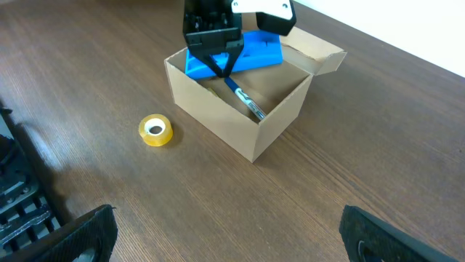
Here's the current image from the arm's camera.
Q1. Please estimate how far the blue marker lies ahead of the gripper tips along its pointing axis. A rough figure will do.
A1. 332 millimetres

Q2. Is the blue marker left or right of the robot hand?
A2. right

